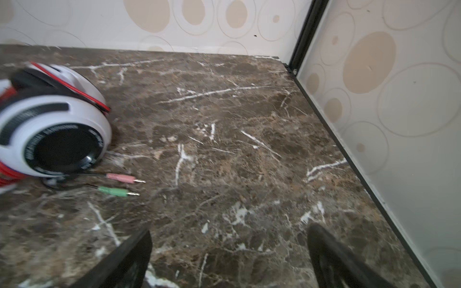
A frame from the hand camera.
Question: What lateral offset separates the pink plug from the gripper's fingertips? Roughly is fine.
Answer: 0.14 meters to the left

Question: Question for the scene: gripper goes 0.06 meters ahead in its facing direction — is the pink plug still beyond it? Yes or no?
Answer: yes

